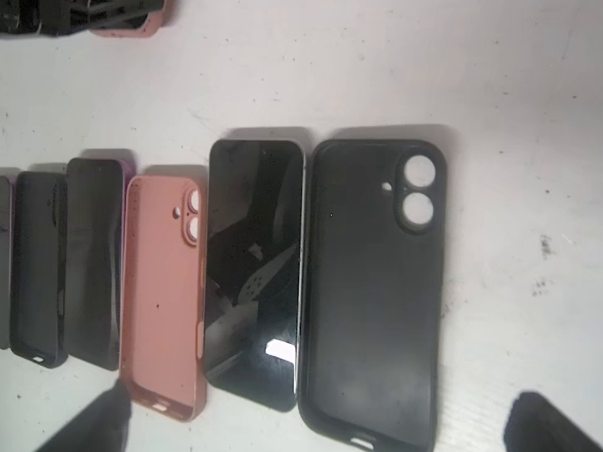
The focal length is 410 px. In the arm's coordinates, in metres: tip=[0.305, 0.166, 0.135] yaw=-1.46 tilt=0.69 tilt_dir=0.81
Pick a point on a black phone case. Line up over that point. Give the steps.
Black phone case: pixel (375, 262)
Spot straight below the gripper: (429, 294)
Offset right in the image ≈ -0.028 m
Offset up in the image ≈ 0.012 m
Image right, in the arm's axes = (cos(yaw), sin(yaw)) = (cos(-1.46), sin(-1.46)) = (0.111, -0.994)
Image up, in the arm's axes = (-sin(yaw), cos(yaw)) = (0.994, 0.111)
Move = offset right × image right + offset up × image up = -0.028 × (0.111, -0.994) + 0.012 × (0.994, 0.111) = (0.009, 0.029) m
Target = tip + move = (0.305, 0.166) + (0.009, 0.029) = (0.314, 0.195) m
Length of the move = √(0.009² + 0.029²) = 0.030 m
Lined up before moving (within 0.02 m)? 0.030 ≥ 0.02, so no
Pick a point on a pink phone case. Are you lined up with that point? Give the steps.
Pink phone case: pixel (162, 341)
Spot straight below the gripper: (429, 294)
Offset right in the image ≈ -0.186 m
Offset up in the image ≈ -0.050 m
Image right, in the arm's axes = (cos(yaw), sin(yaw)) = (cos(-1.46), sin(-1.46)) = (0.111, -0.994)
Image up, in the arm's axes = (-sin(yaw), cos(yaw)) = (0.994, 0.111)
Move = offset right × image right + offset up × image up = -0.186 × (0.111, -0.994) + (-0.050) × (0.994, 0.111) = (-0.070, 0.179) m
Target = tip + move = (0.305, 0.166) + (-0.070, 0.179) = (0.235, 0.345) m
Length of the move = √((-0.070)² + 0.179²) = 0.192 m
Lined up (within 0.02 m)? 0.192 ≥ 0.02, so no
